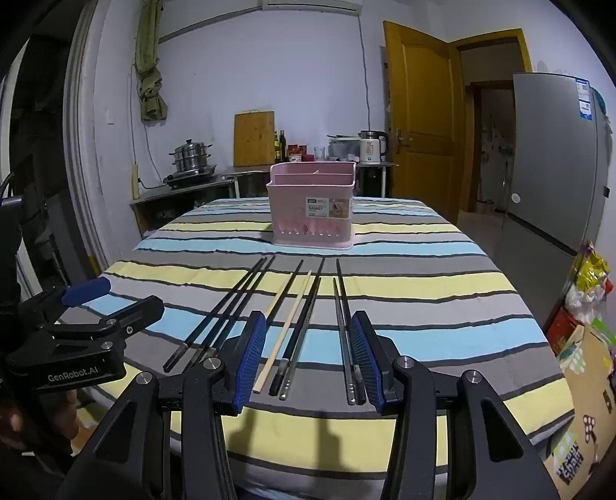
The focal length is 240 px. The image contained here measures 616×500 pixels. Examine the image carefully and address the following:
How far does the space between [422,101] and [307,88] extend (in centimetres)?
92.0

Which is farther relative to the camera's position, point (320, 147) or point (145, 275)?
point (320, 147)

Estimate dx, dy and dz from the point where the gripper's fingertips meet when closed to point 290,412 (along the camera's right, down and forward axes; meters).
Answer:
(-0.014, 0.084, 0.028)

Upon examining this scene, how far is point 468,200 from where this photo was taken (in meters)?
2.74

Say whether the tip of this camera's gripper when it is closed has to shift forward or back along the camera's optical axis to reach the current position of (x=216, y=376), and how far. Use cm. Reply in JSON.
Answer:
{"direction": "back", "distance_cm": 6.1}

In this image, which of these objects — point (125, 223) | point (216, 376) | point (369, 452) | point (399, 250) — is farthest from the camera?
point (125, 223)

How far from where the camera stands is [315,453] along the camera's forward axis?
12.5 cm

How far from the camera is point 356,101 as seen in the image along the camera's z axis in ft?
5.37

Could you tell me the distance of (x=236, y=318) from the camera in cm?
25.8

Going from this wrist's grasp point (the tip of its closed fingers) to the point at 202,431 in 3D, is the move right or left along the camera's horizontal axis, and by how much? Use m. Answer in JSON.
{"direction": "left", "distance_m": 0.028}

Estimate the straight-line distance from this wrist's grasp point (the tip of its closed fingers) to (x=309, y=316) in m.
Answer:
0.13

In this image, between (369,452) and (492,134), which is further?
(492,134)

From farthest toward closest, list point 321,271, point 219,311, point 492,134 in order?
point 492,134, point 321,271, point 219,311

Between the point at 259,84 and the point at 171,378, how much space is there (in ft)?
6.56

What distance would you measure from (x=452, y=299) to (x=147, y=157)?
199.5 centimetres

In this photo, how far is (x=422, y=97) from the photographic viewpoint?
4.482ft

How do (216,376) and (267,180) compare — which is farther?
(267,180)

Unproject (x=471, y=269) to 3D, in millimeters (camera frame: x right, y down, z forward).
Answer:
(255, 17, 303)

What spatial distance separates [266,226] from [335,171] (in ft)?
0.63

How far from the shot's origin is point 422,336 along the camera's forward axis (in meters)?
0.21

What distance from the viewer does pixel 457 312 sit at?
237 mm

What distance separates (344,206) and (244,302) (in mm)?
210

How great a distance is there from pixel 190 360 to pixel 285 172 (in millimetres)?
371

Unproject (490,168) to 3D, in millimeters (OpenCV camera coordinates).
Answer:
(2862, -1404, 2668)

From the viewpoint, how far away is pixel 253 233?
18.79 inches

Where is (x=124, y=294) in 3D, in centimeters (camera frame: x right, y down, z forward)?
(-29.5, 5.8, 29.9)

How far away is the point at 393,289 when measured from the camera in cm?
29.0
